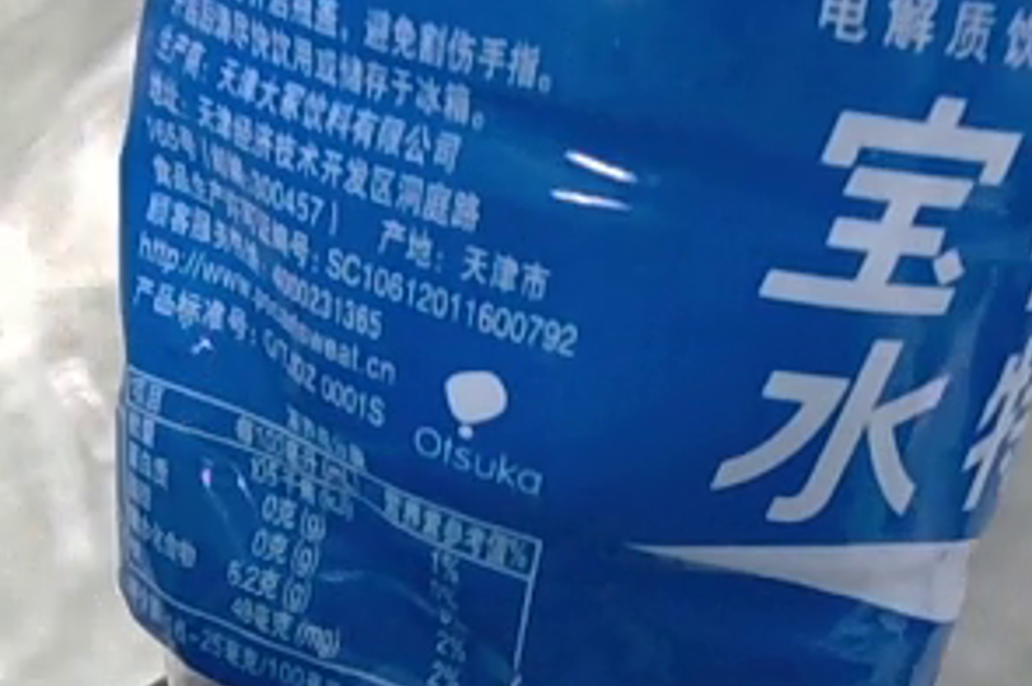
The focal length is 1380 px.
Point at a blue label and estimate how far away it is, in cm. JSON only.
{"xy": [613, 197], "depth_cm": 7.7}
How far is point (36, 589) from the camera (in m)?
0.202
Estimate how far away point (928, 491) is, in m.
0.087
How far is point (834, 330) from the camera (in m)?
0.079
